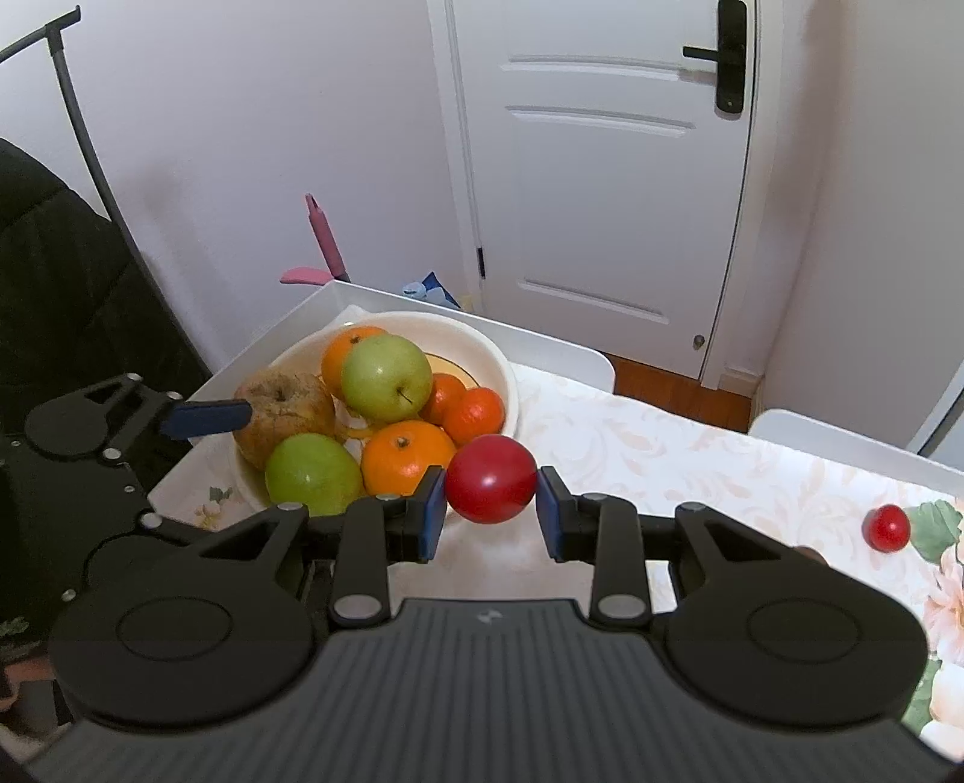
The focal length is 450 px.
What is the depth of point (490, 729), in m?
0.04
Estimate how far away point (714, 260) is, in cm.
104.8
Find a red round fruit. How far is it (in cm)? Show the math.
Location: (490, 477)
Opposite edges: (471, 520), (511, 439)
Size in the image = √((511 - 471)² + (520 - 439)²) = 90 px
True size ≈ 2.8 cm
Depth = focal length · true size / size in the image = 450 · 2.8 / 90 = 14.0 cm
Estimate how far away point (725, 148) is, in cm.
84.4
